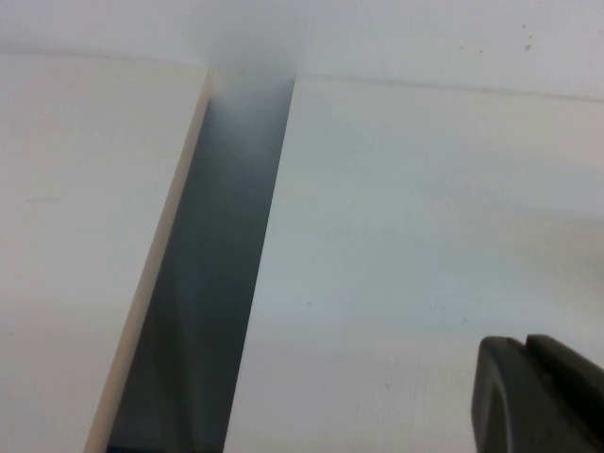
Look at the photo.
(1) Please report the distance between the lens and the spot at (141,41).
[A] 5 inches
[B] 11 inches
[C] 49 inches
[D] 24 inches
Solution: [D] 24 inches
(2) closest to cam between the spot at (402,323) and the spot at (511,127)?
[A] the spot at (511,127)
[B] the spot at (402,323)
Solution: [B] the spot at (402,323)
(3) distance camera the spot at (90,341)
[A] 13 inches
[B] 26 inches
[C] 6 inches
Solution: [A] 13 inches
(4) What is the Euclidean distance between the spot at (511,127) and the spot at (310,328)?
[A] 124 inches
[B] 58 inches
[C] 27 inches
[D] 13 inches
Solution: [D] 13 inches
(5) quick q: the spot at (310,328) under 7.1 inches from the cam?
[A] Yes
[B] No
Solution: [B] No
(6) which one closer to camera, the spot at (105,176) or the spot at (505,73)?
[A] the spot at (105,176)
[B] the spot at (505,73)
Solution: [A] the spot at (105,176)
